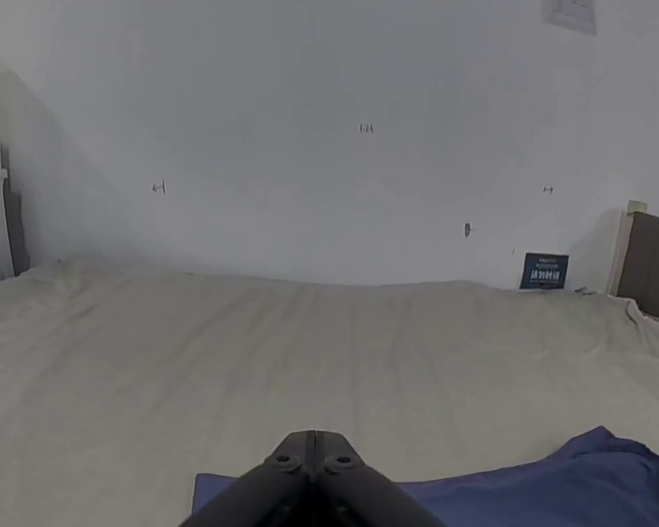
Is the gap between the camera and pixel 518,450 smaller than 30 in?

Yes

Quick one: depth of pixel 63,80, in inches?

Estimated at 41.1 in.

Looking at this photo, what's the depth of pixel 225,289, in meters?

That's 1.043 m.

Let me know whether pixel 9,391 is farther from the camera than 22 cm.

Yes

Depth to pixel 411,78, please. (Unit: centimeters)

I'd say 104.9 cm.

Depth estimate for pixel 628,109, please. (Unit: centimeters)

The camera is 103.3 cm from pixel 628,109.

